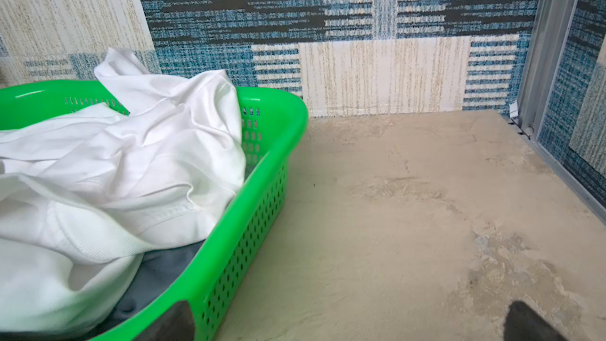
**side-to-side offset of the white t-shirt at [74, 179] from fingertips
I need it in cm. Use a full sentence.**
Centering the tool tip on the white t-shirt at [74, 179] calls for a sideways translation of 20.3 centimeters to the left.

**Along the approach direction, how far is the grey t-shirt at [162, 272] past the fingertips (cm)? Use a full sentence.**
Along the tool axis, the grey t-shirt at [162, 272] sits beyond the tool tip by 8.6 centimeters.

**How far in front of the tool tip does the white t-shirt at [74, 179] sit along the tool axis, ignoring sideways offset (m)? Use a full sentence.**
For the fingertips to be even with the white t-shirt at [74, 179], the arm must advance 0.141 meters.

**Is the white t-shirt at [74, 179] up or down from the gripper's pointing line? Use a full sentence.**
To aim directly at the white t-shirt at [74, 179], the end effector must shift, in its own frame, down.

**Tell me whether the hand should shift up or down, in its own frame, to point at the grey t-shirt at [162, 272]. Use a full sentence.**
For pointing at the grey t-shirt at [162, 272], the required vertical shift in the gripper's frame is down.

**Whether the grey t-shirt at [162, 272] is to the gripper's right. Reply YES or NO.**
NO.

